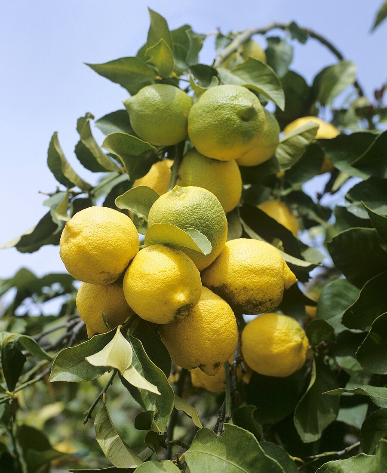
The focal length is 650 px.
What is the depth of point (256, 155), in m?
0.713
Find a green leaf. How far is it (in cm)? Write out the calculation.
Pixel: (157, 380)
Edge pixels: (130, 336), (165, 429)
Apparent size = √((165 − 130)² + (429 − 336)²) = 99 px
Actual size ≈ 8.2 cm
Distance from the camera = focal length × actual size / apparent size = 650 × 8.2 / 99 = 53.8 cm
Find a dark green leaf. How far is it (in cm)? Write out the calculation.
Pixel: (316, 403)
Edge pixels: (307, 443), (325, 364)
Apparent size = √((325 − 307)² + (443 − 364)²) = 81 px
Actual size ≈ 8.1 cm
Distance from the camera = focal length × actual size / apparent size = 650 × 8.1 / 81 = 65.0 cm
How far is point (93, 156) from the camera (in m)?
0.732
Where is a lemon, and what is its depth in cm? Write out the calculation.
Pixel: (249, 276)
Edge pixels: (206, 268), (295, 282)
Apparent size = √((295 − 206)² + (282 − 268)²) = 90 px
Actual size ≈ 8.3 cm
Distance from the camera = focal length × actual size / apparent size = 650 × 8.3 / 90 = 59.9 cm
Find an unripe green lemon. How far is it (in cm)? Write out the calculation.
Pixel: (226, 122)
Edge pixels: (195, 146), (256, 96)
Apparent size = √((256 − 195)² + (146 − 96)²) = 79 px
Actual size ≈ 7.7 cm
Distance from the camera = focal length × actual size / apparent size = 650 × 7.7 / 79 = 63.4 cm
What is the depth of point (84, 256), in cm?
53.9
